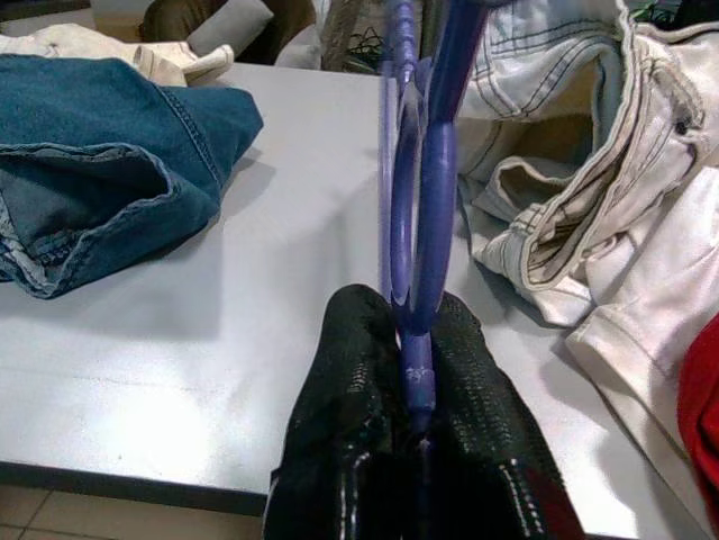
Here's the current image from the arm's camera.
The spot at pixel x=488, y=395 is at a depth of 6.3 cm.
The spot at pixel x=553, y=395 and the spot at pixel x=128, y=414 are 18.9 cm apart.
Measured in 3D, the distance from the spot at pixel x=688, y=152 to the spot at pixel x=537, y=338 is 12.8 cm.
